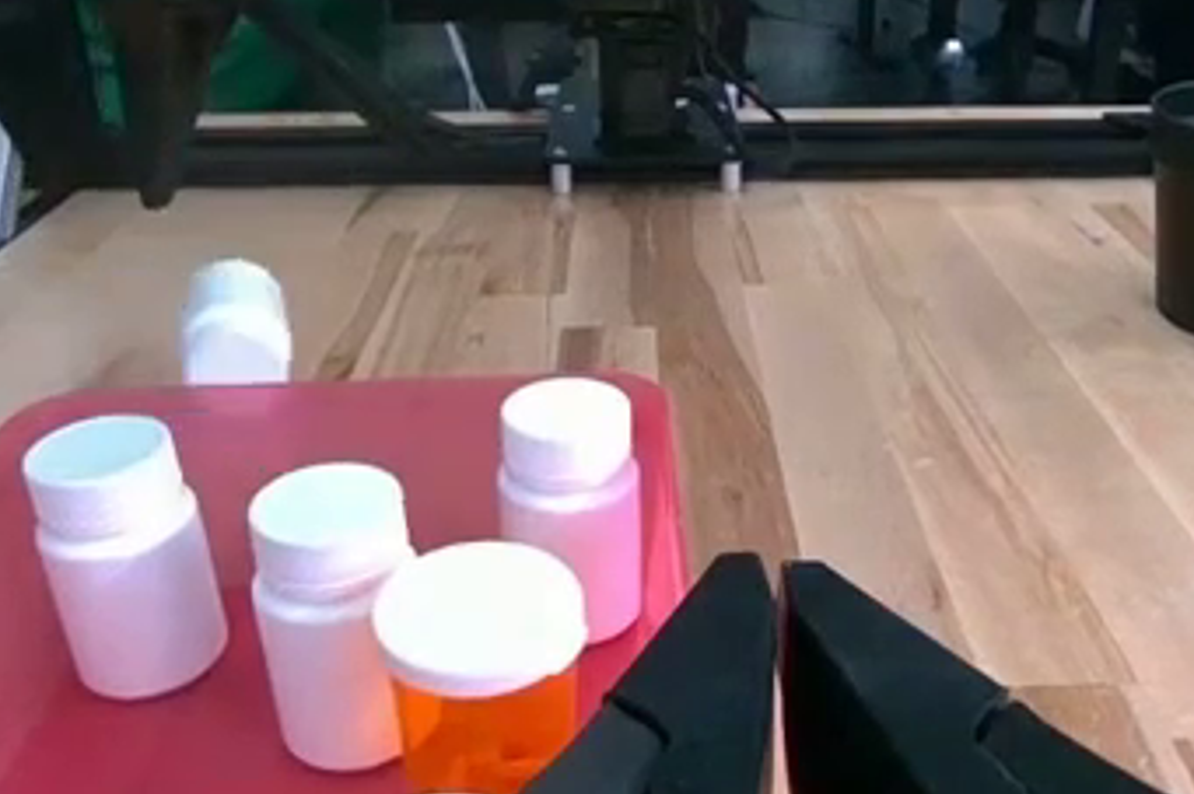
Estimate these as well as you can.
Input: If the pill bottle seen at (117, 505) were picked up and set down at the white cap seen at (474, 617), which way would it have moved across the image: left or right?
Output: right
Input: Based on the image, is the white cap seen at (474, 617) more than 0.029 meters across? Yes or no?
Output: yes
